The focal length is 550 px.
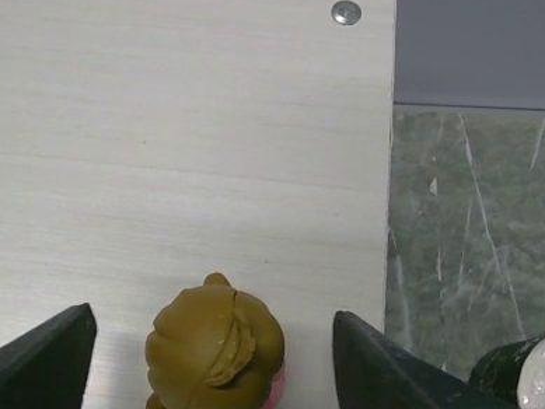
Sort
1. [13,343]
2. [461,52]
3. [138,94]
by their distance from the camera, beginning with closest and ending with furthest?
1. [13,343]
2. [138,94]
3. [461,52]

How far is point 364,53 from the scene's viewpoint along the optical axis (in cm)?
21.9

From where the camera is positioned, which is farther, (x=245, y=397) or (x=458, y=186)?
(x=458, y=186)

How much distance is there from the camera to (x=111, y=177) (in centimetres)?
19.4

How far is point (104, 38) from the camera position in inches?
8.51

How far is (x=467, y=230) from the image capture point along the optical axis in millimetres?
571

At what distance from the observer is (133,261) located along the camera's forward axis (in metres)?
0.182

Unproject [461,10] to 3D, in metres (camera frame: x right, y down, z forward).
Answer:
(0.161, -0.166, 0.498)

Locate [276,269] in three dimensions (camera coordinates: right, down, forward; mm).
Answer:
(1, 22, 184)

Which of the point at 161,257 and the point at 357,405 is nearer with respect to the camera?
the point at 357,405

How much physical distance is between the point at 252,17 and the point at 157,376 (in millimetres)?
150

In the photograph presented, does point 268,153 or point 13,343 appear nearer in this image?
point 13,343

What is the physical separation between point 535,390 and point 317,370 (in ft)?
1.025

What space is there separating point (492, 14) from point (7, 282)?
0.469 m

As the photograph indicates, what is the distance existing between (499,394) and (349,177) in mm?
334

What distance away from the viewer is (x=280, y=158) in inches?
7.87

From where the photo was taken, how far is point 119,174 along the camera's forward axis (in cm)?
19.4

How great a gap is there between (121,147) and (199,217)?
4.0 centimetres

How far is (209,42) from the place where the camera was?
0.714ft

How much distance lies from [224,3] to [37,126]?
0.088 meters

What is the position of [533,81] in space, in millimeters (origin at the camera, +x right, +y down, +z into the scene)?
(268, -125, 597)

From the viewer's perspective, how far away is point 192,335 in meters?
0.125

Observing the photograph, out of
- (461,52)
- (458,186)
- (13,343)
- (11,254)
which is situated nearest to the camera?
(13,343)
